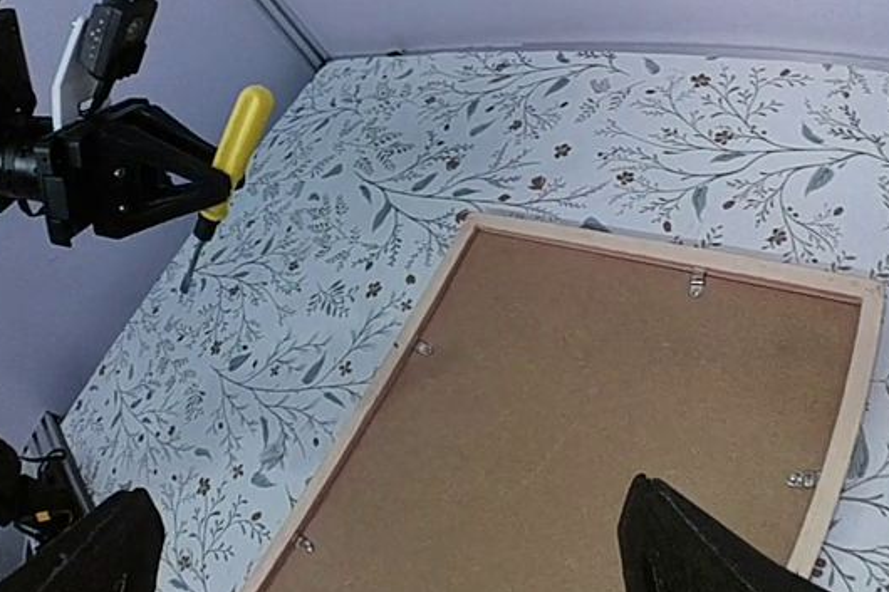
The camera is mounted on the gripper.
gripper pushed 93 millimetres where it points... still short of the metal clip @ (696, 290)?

Yes

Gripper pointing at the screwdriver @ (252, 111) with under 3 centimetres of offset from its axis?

No

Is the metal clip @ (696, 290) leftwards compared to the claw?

No

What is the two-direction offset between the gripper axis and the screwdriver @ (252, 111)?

Left by 2.6 inches; up by 0.9 inches

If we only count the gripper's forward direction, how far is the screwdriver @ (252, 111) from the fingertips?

Approx. 8.7 inches

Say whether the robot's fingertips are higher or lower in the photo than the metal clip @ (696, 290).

Lower

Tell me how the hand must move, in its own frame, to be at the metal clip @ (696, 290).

Right by 8.1 inches; down by 3.5 inches; forward by 8.7 inches

